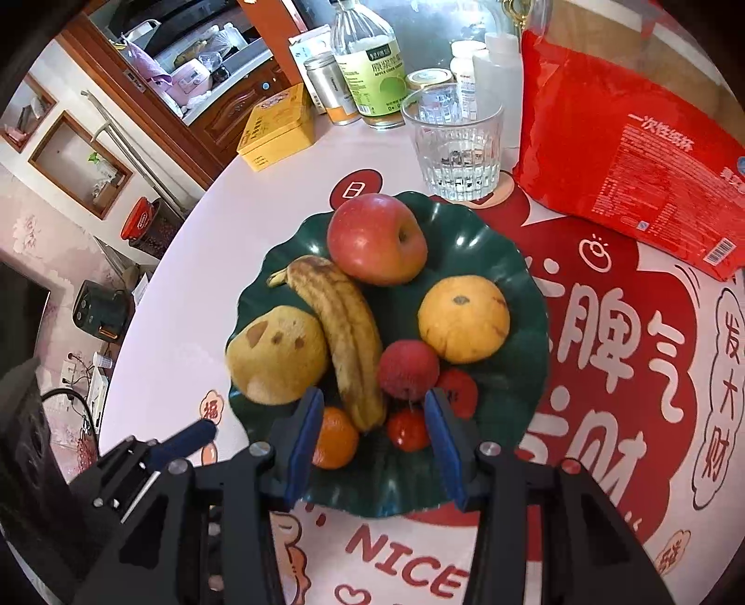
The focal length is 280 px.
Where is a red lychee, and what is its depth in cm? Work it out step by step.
Location: (409, 364)
Edges: (403, 399), (415, 340)
Size in the image = √((415 − 403)² + (399 − 340)²) = 60 px
Physical size ≈ 3.4 cm
Depth = focal length × physical size ÷ size in the image = 280 × 3.4 ÷ 60 = 15.9 cm
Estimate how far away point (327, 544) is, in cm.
16.9
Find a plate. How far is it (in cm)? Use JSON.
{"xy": [386, 481], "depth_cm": 16.3}
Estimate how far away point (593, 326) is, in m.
0.166
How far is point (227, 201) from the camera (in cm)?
35.3
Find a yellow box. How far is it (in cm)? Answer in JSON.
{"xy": [278, 131], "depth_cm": 30.3}
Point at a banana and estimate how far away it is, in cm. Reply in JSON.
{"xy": [316, 280], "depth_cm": 19.6}
